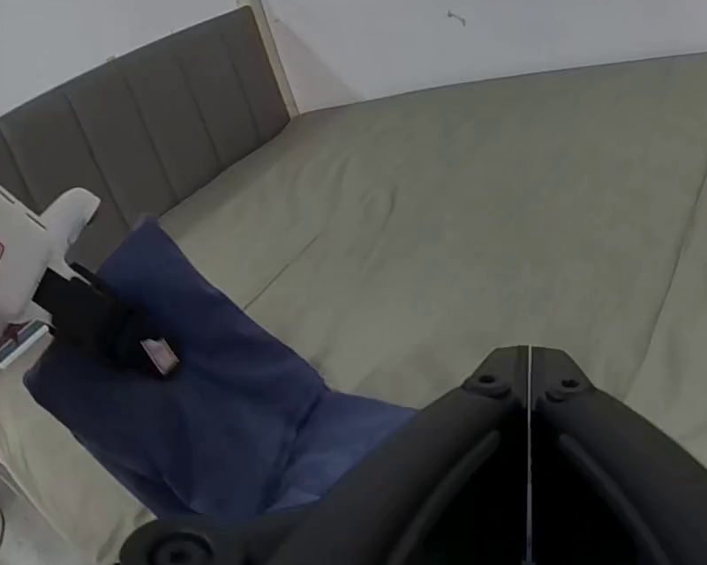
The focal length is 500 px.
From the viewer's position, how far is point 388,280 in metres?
0.584

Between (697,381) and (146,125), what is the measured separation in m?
1.143

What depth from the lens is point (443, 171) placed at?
0.763 meters

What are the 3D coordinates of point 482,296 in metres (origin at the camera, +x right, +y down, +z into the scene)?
(0.127, 0.016, 0.498)

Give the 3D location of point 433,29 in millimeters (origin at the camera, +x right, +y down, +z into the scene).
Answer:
(174, -617, 1118)

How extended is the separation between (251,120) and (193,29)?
11.55 inches

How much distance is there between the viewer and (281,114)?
4.699 feet

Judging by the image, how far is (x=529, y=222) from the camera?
0.563 m

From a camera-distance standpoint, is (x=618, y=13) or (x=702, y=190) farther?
(x=618, y=13)

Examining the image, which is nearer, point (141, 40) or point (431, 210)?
point (431, 210)

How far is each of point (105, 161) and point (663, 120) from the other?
1087mm

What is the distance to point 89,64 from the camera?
2.003 metres

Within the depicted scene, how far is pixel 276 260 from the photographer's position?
2.405 ft

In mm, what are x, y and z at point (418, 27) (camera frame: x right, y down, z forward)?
(138, -628, 1136)

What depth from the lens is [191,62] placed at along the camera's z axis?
1.168m

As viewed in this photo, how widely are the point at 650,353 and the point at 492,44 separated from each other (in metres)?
0.957

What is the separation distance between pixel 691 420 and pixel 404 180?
1.921 feet

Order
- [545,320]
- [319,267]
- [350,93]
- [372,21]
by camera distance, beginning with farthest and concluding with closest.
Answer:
[350,93] → [372,21] → [319,267] → [545,320]

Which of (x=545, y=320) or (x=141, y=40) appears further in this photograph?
(x=141, y=40)

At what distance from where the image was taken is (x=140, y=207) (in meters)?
1.096

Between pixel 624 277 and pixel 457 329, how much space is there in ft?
0.549

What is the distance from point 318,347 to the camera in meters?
0.539

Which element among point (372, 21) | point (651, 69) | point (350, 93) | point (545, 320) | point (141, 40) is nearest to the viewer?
point (545, 320)
